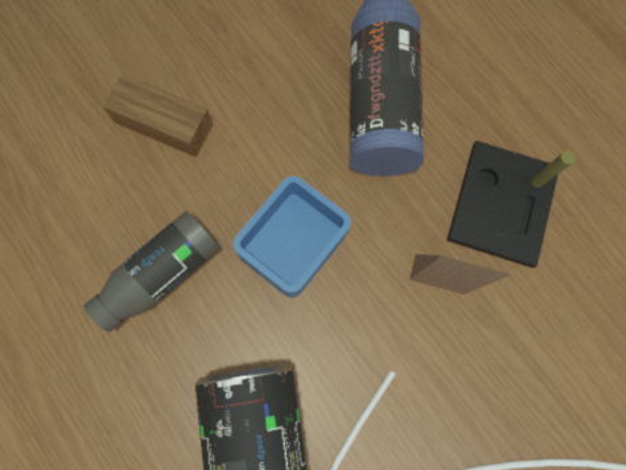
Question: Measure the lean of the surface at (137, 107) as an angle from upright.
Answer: About 90°

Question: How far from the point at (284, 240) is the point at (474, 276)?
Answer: About 16.0 cm

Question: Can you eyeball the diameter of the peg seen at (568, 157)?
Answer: About 1.2 cm

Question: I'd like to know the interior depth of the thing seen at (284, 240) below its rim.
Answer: About 2.9 cm

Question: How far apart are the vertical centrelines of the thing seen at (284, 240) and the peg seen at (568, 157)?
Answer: About 22.6 cm

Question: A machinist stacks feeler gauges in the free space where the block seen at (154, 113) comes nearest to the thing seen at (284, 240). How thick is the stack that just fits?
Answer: About 8.5 cm

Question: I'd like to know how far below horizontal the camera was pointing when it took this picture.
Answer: About 75°

